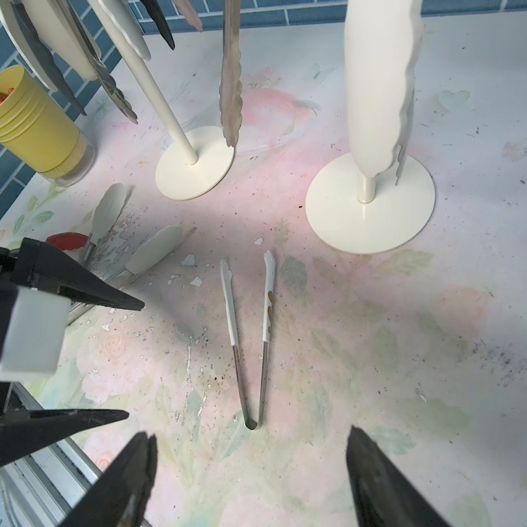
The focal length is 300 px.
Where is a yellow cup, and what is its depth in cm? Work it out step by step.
Location: (27, 123)
Edges: (15, 154), (54, 103)
Size in the image = √((54 − 15)² + (154 − 103)²) = 64 px
Actual size ≈ 10.5 cm
Depth = focal length × actual size / size in the image = 300 × 10.5 / 64 = 49.2 cm
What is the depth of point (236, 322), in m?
0.349
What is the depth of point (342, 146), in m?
0.396
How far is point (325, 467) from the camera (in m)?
0.265
